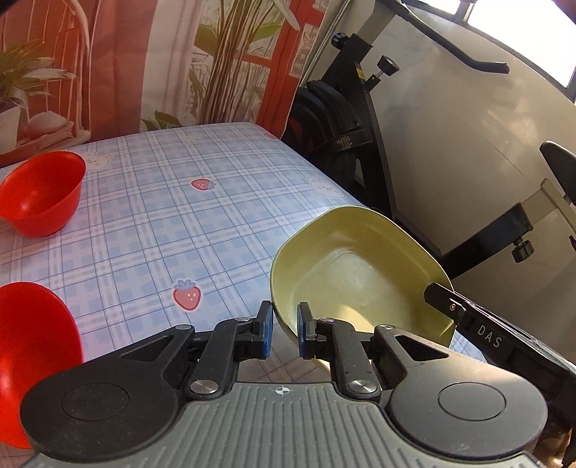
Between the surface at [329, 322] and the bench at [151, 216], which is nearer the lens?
surface at [329, 322]
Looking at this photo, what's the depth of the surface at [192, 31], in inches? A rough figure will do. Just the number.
15
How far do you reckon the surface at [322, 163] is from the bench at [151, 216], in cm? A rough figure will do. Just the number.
58
